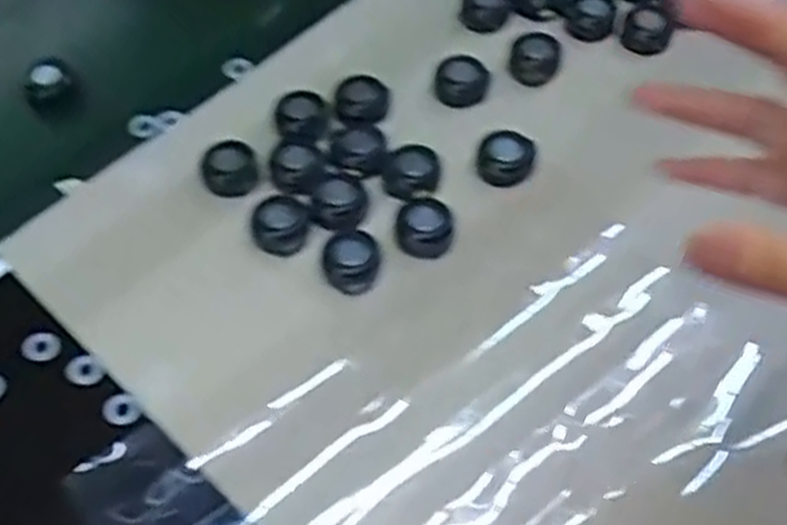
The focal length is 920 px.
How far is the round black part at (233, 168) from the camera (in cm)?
46.1
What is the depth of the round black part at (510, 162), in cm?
46.2
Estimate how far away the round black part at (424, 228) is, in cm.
44.1
